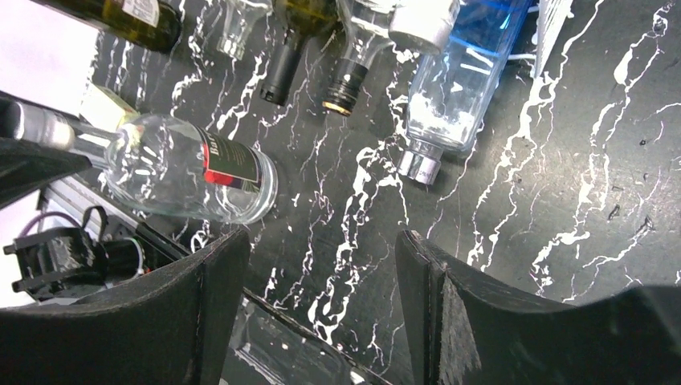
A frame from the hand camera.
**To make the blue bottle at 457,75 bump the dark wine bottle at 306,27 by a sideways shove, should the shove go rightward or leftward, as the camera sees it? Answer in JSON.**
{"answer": "leftward"}

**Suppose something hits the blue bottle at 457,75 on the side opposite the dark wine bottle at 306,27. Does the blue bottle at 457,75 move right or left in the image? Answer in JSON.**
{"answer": "left"}

